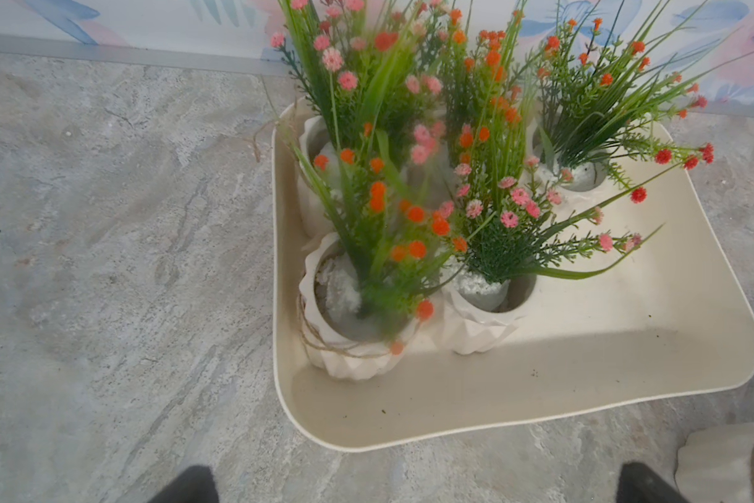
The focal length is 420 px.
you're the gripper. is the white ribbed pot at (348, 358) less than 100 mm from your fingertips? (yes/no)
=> No
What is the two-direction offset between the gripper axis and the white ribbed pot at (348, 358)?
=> Left: 43 mm and down: 88 mm
